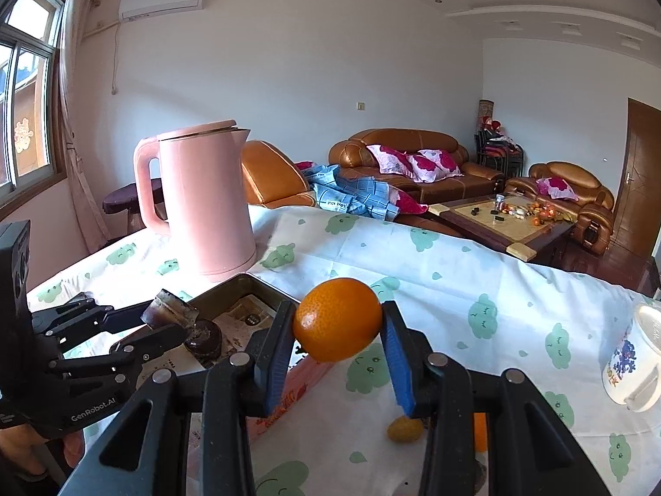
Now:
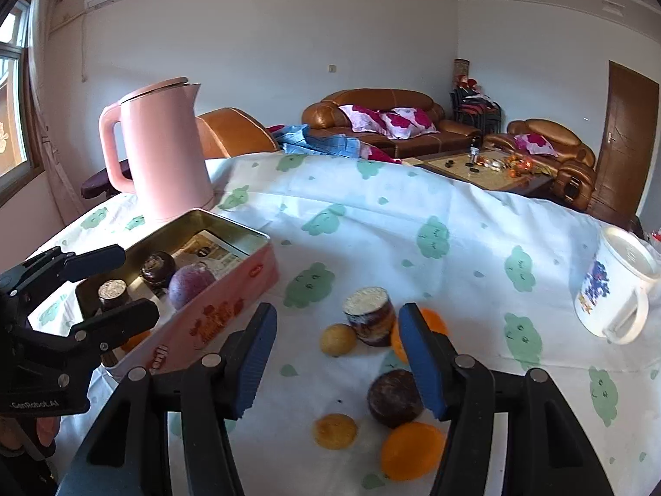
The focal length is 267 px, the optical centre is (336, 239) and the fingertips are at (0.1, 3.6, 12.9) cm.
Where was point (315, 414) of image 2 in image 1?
out of view
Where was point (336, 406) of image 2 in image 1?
[403, 488]
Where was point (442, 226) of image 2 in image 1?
[491, 304]
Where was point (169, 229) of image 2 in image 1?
[216, 293]
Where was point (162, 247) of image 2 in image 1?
[206, 310]
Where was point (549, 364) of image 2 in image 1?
[578, 435]
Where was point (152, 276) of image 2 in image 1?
[198, 347]
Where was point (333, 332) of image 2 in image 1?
[404, 424]
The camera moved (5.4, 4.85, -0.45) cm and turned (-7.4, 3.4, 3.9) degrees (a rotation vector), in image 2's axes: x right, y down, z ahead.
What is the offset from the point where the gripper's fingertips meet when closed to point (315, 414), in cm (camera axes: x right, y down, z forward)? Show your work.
Match in image 1: out of view, so can't triangulate
Estimated depth ≈ 15.5 cm
Right of the camera ≈ -1.4 cm
Down from the camera ≈ 12.0 cm
From the fingertips = (right, down, depth) - fingertips = (-1.4, 12.0, 15.5) - (0.1, 3.6, 12.9) = (-1.5, 8.4, 2.6) cm
If I closed now, would that point be between the fingertips? no
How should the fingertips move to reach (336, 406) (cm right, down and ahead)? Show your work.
Match in image 1: (403, 488)
Lens distortion: too large to triangulate
Estimated depth ≈ 16.0 cm
Right of the camera ≈ 0.0 cm
Down from the camera ≈ 11.7 cm
From the fingertips = (right, down, depth) - fingertips = (0.0, 11.7, 16.0) - (0.1, 3.6, 12.9) = (-0.1, 8.1, 3.1) cm
If I closed now, would that point be between the fingertips? no
